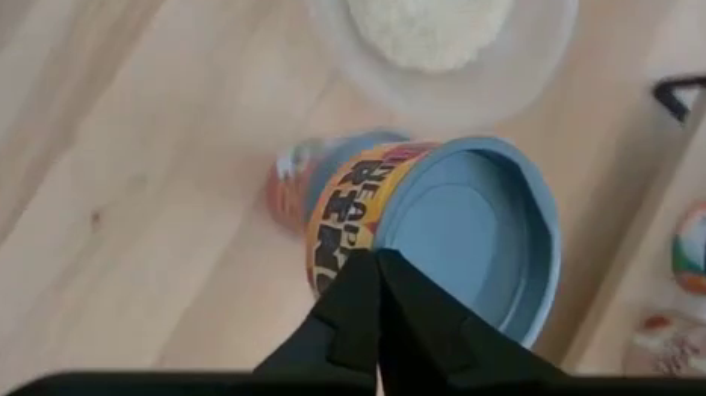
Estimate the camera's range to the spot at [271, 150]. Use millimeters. 268
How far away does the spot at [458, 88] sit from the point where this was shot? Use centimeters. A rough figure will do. 31
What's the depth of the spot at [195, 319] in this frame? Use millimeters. 260
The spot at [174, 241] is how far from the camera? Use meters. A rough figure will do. 0.25
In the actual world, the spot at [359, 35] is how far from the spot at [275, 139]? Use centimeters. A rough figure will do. 8
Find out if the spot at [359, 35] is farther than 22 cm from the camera Yes
